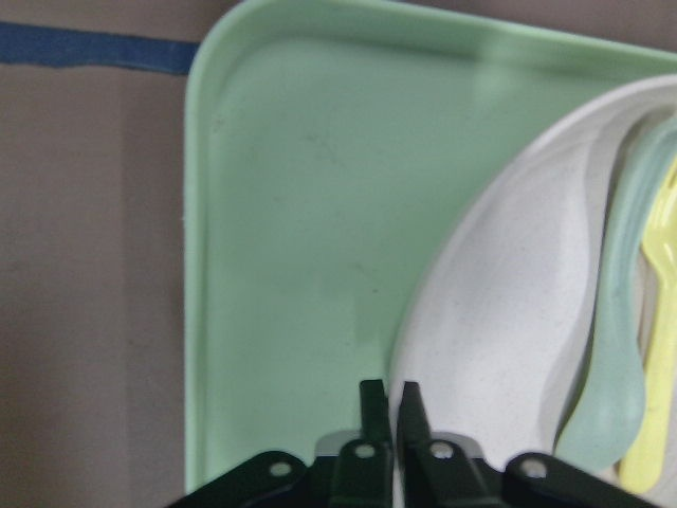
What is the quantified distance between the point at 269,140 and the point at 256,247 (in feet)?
0.114

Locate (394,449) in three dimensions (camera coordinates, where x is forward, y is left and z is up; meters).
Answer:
(0.134, -0.014, -0.054)

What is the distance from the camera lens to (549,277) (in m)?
0.192

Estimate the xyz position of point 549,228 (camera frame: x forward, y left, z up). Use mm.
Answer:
(189, -80, 10)

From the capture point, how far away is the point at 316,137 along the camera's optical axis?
0.531 ft

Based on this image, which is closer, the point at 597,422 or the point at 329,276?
the point at 329,276

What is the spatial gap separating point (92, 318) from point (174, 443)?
0.051 m

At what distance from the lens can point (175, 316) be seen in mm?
159

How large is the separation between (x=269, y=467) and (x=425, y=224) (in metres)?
0.104

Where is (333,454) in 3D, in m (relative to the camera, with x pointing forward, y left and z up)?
(0.122, 0.002, -0.050)

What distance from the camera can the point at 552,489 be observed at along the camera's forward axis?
0.328 ft

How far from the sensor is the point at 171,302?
0.158 meters

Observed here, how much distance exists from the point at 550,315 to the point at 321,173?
0.108 meters

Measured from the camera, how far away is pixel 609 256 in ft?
0.640

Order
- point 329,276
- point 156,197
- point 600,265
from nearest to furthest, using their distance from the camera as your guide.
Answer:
point 156,197, point 329,276, point 600,265

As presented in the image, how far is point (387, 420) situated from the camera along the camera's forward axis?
134 mm

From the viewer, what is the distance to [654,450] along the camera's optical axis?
212 mm

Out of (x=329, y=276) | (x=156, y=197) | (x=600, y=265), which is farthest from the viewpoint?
(x=600, y=265)

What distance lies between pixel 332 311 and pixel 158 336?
59 millimetres

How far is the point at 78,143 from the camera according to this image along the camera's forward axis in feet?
0.466

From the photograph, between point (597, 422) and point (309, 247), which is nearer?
point (309, 247)

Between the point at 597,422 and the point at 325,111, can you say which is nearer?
the point at 325,111

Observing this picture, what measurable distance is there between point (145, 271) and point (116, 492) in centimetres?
7.4
